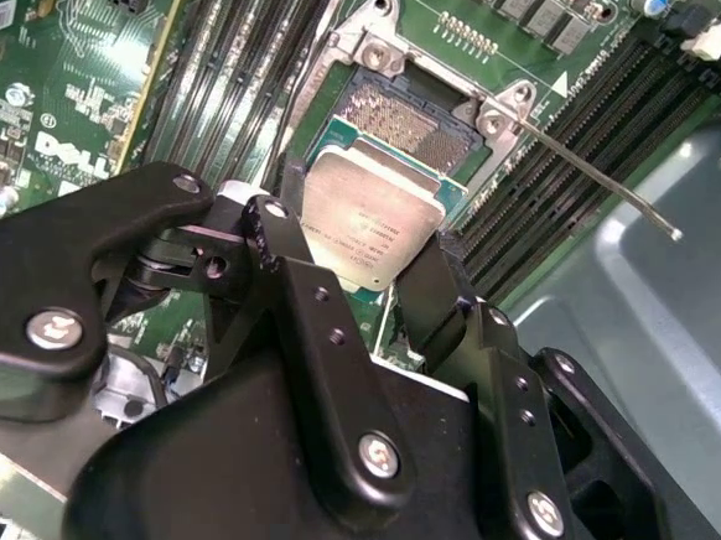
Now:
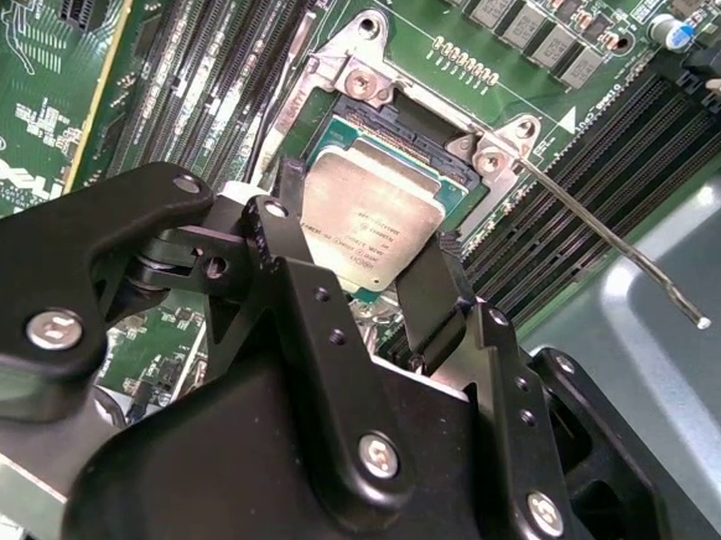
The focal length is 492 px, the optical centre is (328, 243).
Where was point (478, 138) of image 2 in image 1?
[481, 102]
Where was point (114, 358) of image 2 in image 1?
[148, 325]
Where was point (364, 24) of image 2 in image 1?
[378, 2]
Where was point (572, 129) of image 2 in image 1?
[565, 93]
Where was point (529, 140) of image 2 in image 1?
[526, 104]
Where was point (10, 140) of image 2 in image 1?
[60, 118]
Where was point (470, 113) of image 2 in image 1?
[473, 80]
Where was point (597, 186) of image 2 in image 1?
[589, 143]
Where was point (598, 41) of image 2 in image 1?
[585, 11]
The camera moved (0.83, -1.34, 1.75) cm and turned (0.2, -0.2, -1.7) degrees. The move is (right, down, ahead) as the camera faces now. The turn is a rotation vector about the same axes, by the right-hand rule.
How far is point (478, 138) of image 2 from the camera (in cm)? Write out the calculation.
Match in image 1: (481, 102)
Lens distortion: small
Without the rotation = (481, 102) rotated by (-0.2, 0.2, 1.7) degrees = (487, 108)
Parallax in y = 108 − 138 = -30 px
Pixels from centre = 108 − 243 = -135 px
Depth = (focal length × move down − pixels from centre × move ahead) / parallax = (492 × (-1.34) − (-135) × 1.75) / (-30) = (-659.28 − (-236.25)) / (-30) = -423.03 / (-30) = 14.1 cm
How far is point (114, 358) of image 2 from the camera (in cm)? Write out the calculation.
Match in image 1: (148, 325)
Lens distortion: small
Without the rotation = (148, 325) rotated by (-0.2, 0.2, 1.7) degrees = (147, 321)
Parallax in y = 321 − 358 = -37 px
Pixels from centre = 321 − 243 = 78 px
Depth = (focal length × move down − pixels from centre × move ahead) / parallax = (492 × (-1.34) − 78 × 1.75) / (-37) = (-659.28 − 136.5) / (-37) = -795.78 / (-37) = 21.5 cm
